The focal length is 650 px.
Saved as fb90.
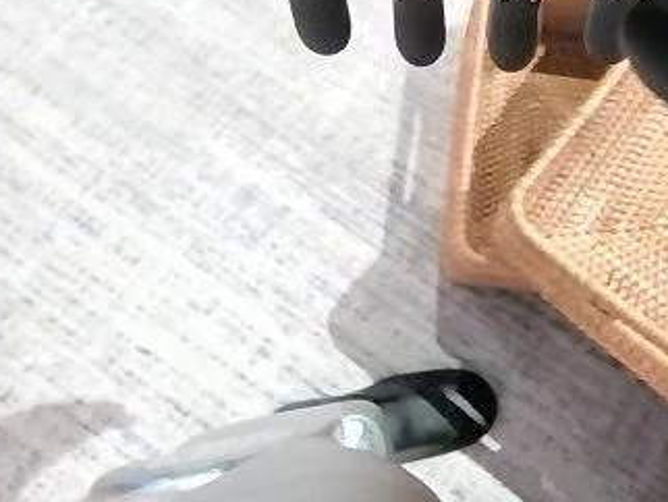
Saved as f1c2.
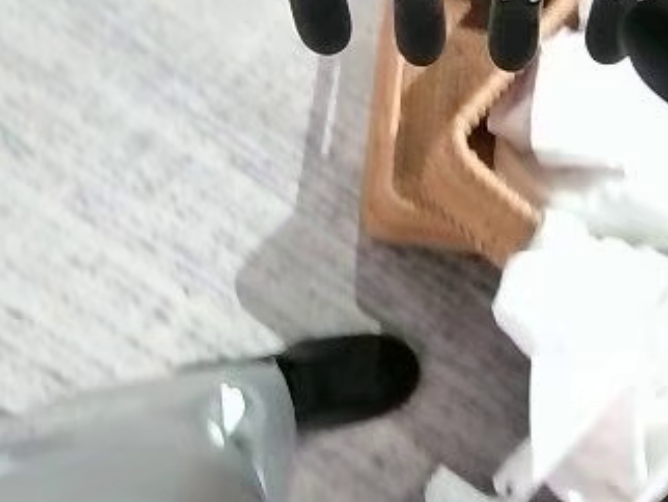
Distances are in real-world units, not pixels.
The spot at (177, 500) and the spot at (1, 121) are 424 mm apart.
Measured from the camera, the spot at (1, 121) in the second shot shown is 560 mm away.
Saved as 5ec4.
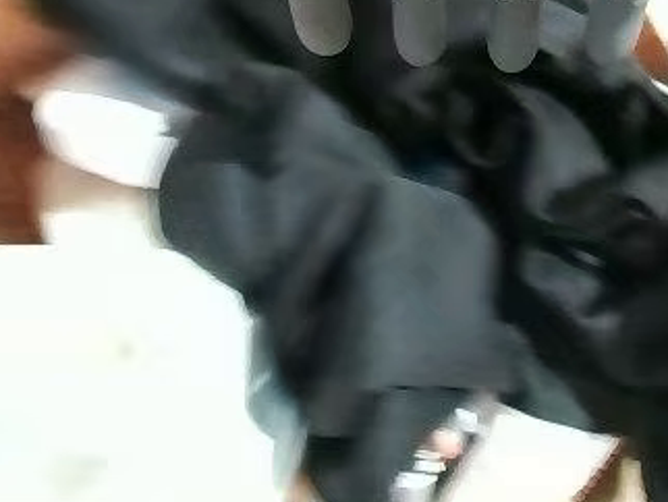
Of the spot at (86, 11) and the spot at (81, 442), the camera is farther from the spot at (86, 11).
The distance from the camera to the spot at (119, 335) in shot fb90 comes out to 604 mm.
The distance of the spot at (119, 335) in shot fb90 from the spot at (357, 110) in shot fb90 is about 289 mm.
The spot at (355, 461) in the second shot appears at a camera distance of 536 mm.
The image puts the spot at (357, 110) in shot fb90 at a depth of 622 mm.
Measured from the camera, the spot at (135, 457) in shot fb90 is 585 mm away.
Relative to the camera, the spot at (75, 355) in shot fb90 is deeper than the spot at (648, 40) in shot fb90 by 549 mm.
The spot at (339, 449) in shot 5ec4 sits 218 mm from the camera.
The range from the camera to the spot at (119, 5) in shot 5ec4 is 220 mm.
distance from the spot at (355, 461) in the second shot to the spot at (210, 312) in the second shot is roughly 166 mm
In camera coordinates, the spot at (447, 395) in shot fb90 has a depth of 547 mm.
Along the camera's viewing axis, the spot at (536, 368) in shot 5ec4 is 249 mm out.
